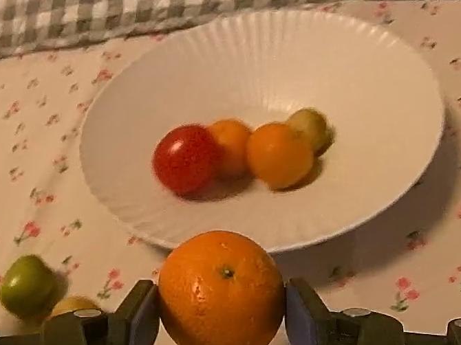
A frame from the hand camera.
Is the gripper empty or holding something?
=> The gripper is holding a round orange fruit between its jaws.
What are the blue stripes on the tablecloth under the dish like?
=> It has small red flowers, not blue stripes.
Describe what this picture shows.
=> A gripper holds an orange fruit in front of a white ridged dish containing small red, orange and greenish round fruits, on a floral cloth with more small fruits at the lower left.
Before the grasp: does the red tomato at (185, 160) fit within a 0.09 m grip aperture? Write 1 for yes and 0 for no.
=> 1
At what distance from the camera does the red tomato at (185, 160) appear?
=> 0.269 m
